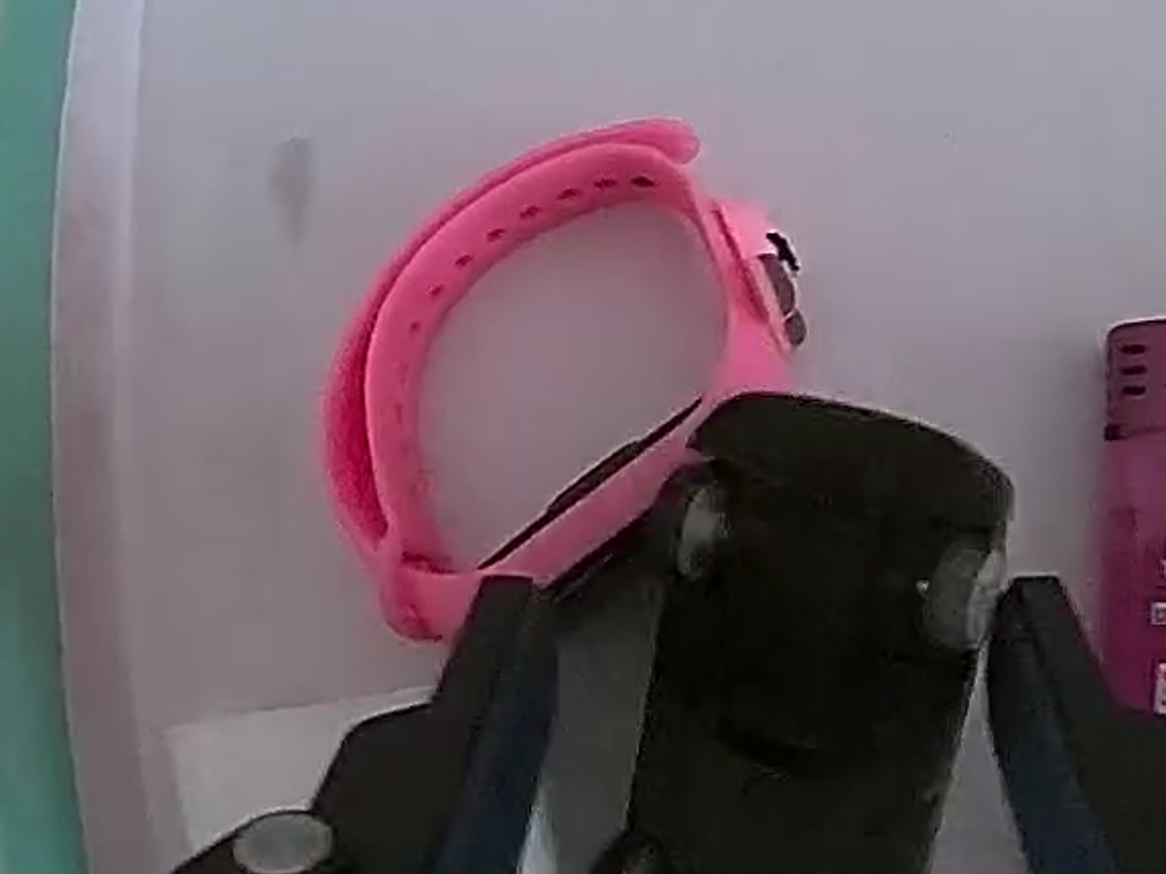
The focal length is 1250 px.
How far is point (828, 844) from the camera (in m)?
0.114
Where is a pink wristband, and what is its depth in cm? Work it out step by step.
Location: (366, 422)
Opposite edges: (344, 535), (724, 202)
Apparent size = √((724 - 344)² + (535 - 202)²) = 505 px
True size ≈ 5.9 cm
Depth = focal length × true size / apparent size = 1250 × 5.9 / 505 = 14.6 cm
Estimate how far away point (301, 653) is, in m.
0.150
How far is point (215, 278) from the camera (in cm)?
16.4
